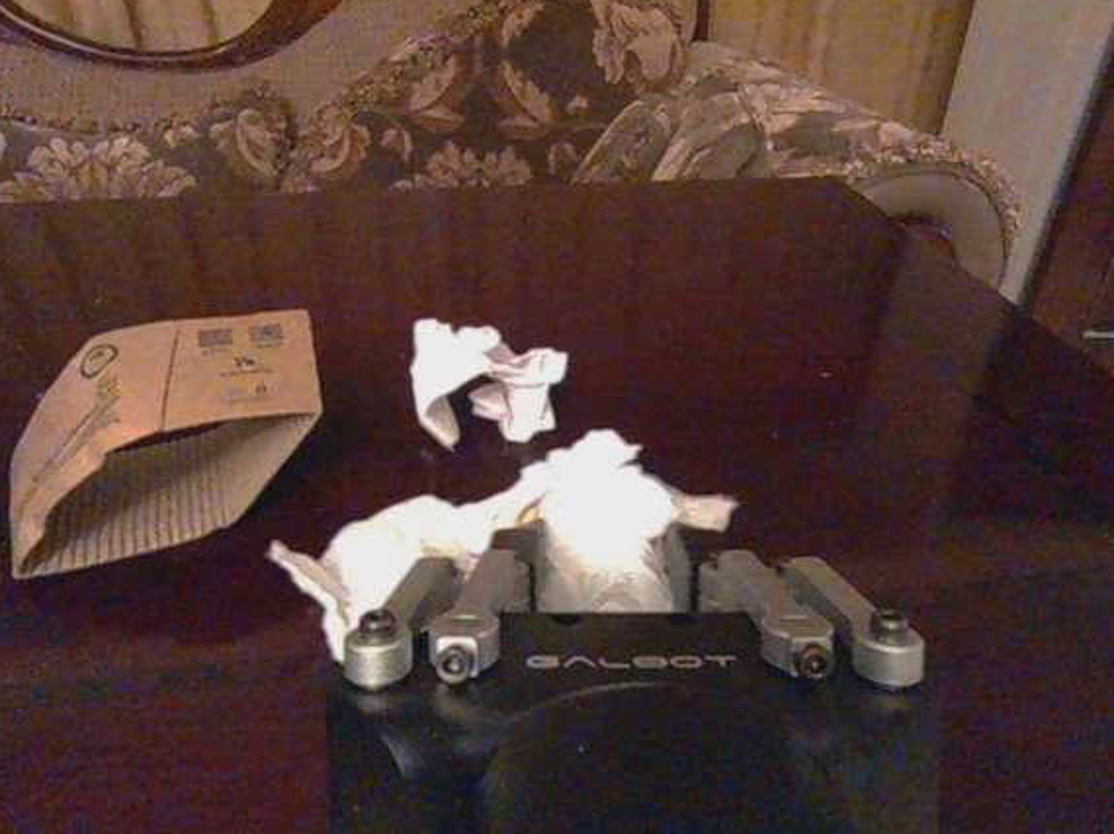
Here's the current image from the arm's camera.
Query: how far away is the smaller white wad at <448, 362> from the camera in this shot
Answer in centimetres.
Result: 27.3 centimetres.
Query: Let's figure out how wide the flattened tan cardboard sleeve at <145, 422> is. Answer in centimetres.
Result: 7.1 centimetres.
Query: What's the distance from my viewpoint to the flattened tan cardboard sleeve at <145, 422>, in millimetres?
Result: 208 millimetres.
